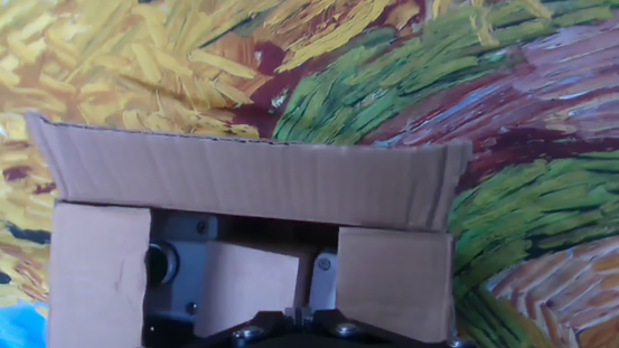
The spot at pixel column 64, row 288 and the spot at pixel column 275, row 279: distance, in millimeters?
113 millimeters
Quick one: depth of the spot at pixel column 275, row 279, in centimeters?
29.2 centimeters
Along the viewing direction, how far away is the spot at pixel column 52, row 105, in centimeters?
42.0 centimeters
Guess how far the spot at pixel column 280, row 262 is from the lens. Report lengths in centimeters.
29.2 centimeters
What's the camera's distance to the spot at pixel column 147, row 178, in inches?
9.9 inches
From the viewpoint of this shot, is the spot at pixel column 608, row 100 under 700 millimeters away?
yes
